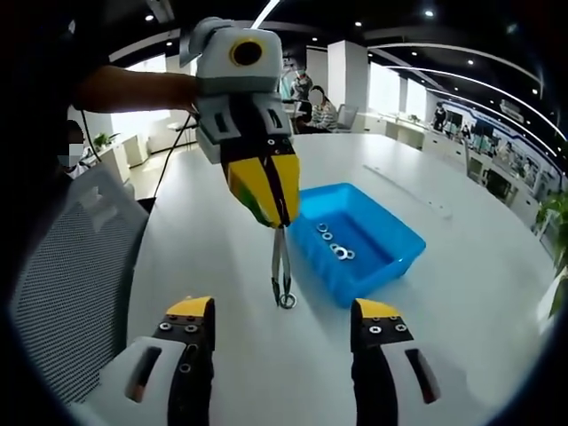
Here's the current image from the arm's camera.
### Let me know the depth of point (319, 247). Give it in centimeters. Round it.
19

### Find the real distance, not the image one, between point (257, 295) and point (422, 211). Give it in centimeters. Round it.
36

### Compute the depth of point (422, 211) in camera coordinates. Give it in centimeters. Round it.
32

### How much further away from here is point (420, 194) than point (406, 242)? Give it in centimeters. Round it.
18

### Report the depth value at point (306, 122). Give it in centimeters. Round it.
216

